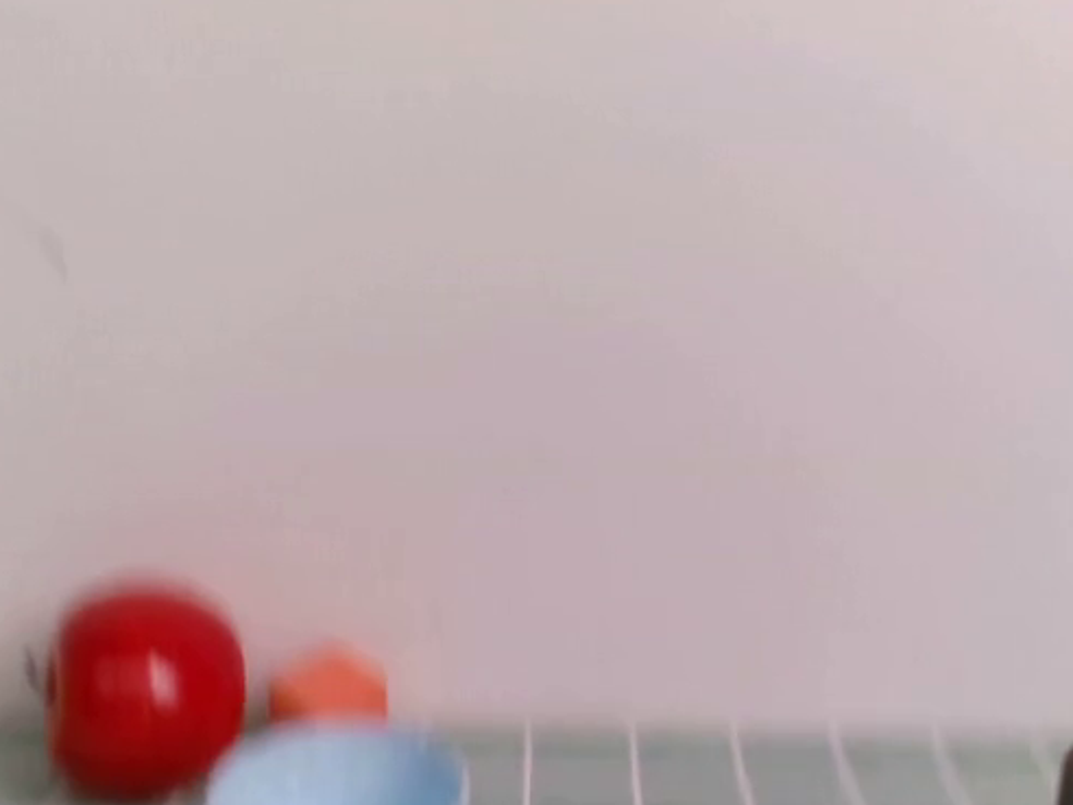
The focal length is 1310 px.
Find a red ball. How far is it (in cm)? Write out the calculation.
Position in the image: (142, 690)
Edge pixels: (147, 585), (147, 801)
Apparent size = 801 - 585 = 216 px
Physical size ≈ 8.8 cm
Depth = focal length * physical size / apparent size = 1310 * 8.8 / 216 = 53.4 cm
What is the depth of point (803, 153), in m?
0.55
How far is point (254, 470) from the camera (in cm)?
58.2
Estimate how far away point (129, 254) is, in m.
0.54
